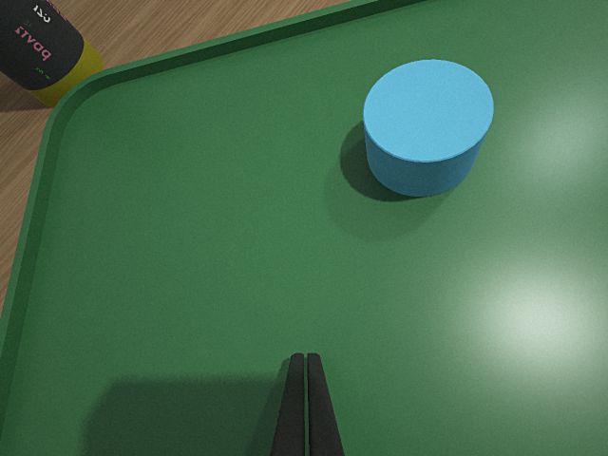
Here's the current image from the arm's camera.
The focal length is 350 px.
What's the horizontal offset of the cylinder near column 426, row 125 from the tool tip in this view, in millimeters?
41 right
What distance lies between the tray near column 300, row 247 and the tips of the gripper, in millimeters?
43
Robot, how far are your fingertips from point column 542, row 158, in millimeters?
114
Give the along-axis distance from the fingertip plane to the cylinder near column 426, row 125. Use millimeters.
35
How far off is point column 161, row 41 from the hand's fingertips, in millimeters?
202
how far ahead of the gripper tips is point column 275, row 161 along its axis
Use millimeters.
71
